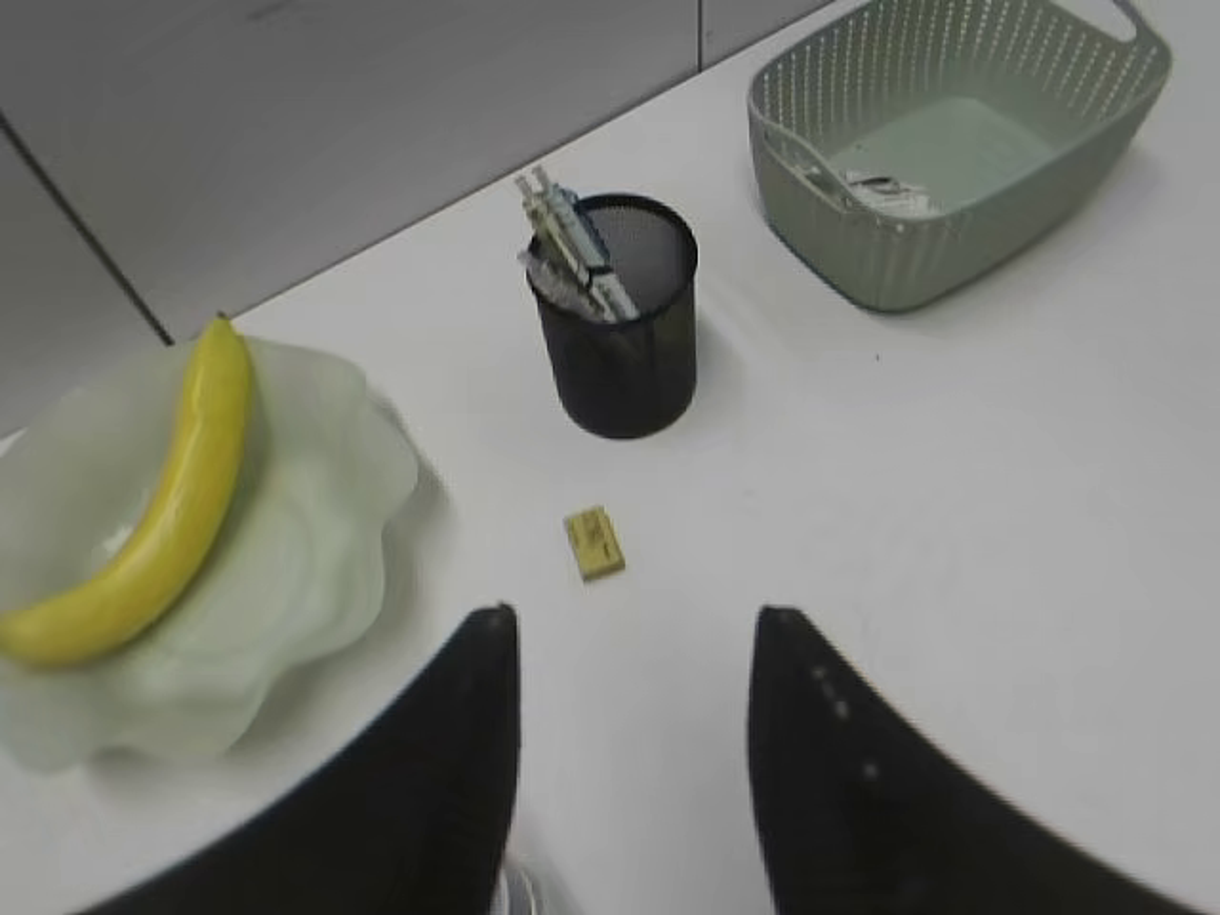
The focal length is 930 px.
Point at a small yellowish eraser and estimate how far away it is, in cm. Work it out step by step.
Position in the image: (591, 532)
Opposite edges: (584, 511), (605, 574)
Size in the image = √((605 − 584)² + (574 − 511)²) = 66 px
Physical size ≈ 3.3 cm
Distance from the camera = focal length × physical size / size in the image = 930 × 3.3 / 66 = 46.5 cm
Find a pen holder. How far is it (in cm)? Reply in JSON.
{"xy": [624, 376], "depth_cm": 45.1}
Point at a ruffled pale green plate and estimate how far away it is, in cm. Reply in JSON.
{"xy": [290, 586], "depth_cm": 46.8}
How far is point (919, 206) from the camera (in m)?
0.54
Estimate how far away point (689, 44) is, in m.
0.63
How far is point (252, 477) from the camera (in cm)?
49.8
